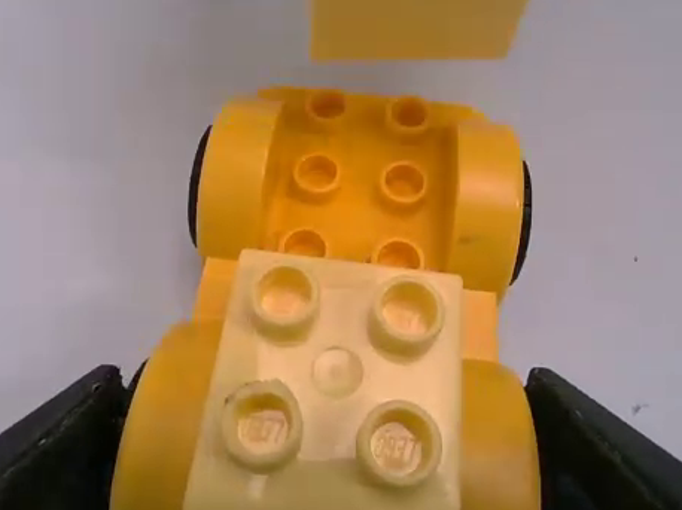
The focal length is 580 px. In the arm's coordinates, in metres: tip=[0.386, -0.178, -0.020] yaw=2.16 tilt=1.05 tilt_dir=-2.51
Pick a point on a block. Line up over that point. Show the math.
Block: pixel (417, 2)
Where the gripper would land: (321, 400)
Offset right in the image ≈ 0.017 m
Offset up in the image ≈ 0.044 m
Image right, in the arm's axes = (cos(yaw), sin(yaw)) = (cos(2.16), sin(2.16)) = (-0.556, 0.831)
Image up, in the arm's axes = (-sin(yaw), cos(yaw)) = (-0.831, -0.556)
Move = offset right × image right + offset up × image up = 0.017 × (-0.556, 0.831) + 0.044 × (-0.831, -0.556) = (-0.046, -0.010) m
New position = tip + move = (0.386, -0.178) + (-0.046, -0.010) = (0.340, -0.188) m
Distance to move = √((-0.046)² + (-0.010)²) = 0.047 m
Lined up before the move (within 0.02 m)? 0.047 ≥ 0.02, so no
